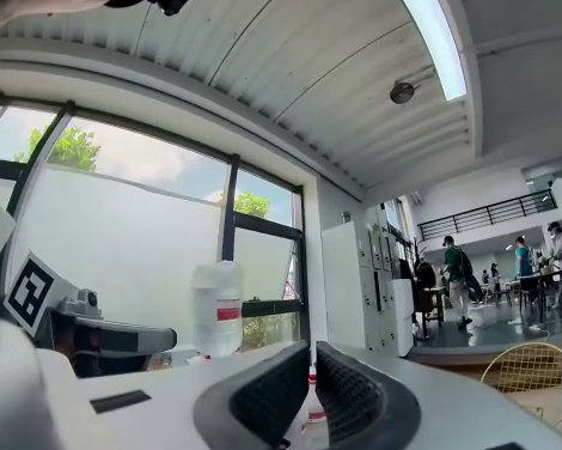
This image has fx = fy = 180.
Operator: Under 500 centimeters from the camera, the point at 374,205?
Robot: yes
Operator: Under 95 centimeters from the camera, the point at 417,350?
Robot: no
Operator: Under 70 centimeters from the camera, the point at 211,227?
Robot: no
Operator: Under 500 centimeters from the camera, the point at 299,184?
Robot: yes
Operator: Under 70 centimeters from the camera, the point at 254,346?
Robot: no
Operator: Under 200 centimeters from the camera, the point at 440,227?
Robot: no
